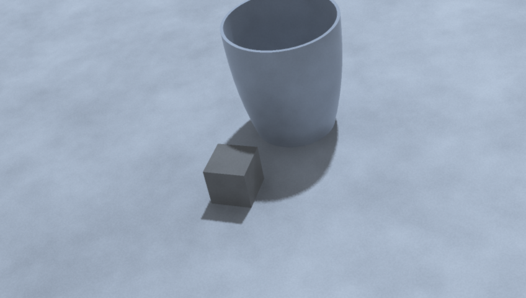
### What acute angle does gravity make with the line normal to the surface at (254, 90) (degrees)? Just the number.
85

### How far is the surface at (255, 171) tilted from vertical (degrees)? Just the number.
0

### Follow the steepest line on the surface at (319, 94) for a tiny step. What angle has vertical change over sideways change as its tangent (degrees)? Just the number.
83

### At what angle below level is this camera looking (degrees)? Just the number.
39

